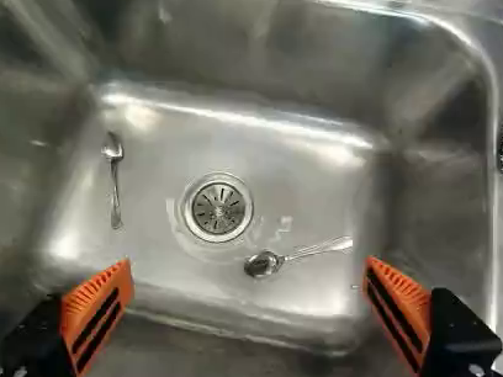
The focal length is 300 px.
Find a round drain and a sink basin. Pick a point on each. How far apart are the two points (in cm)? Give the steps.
Round drain: at (218, 205), depth ≈ 47.9 cm
Sink basin: at (339, 111), depth ≈ 45.9 cm
Gap in the image plane ≈ 24.0 cm
Depth gap = 47.9 − 45.9 = 2.0 cm
Total distance = √(gap in the image plane² + depth gap²) = √(24.0² + 2.0²) = 24.1 cm
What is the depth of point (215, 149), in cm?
49.4
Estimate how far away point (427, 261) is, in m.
0.336
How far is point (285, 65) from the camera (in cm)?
40.5
